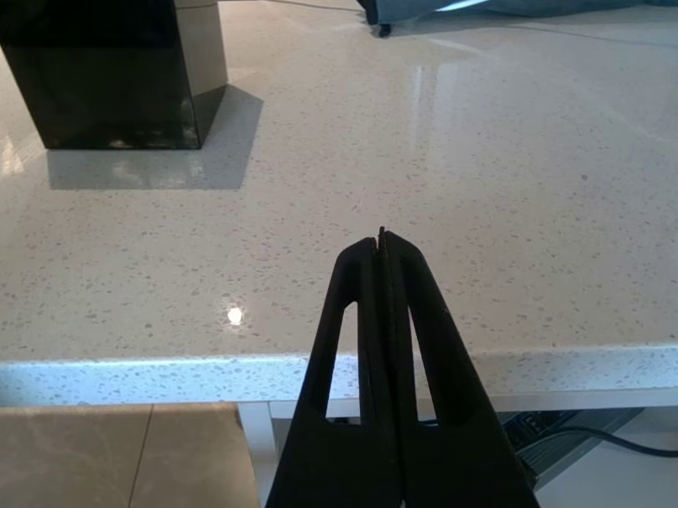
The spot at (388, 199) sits 354mm from the camera.
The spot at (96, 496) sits 1008mm from the camera.
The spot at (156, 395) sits 277mm from the camera.
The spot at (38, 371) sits 266mm from the camera.
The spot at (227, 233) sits 334mm from the camera.
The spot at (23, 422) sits 1206mm from the camera.
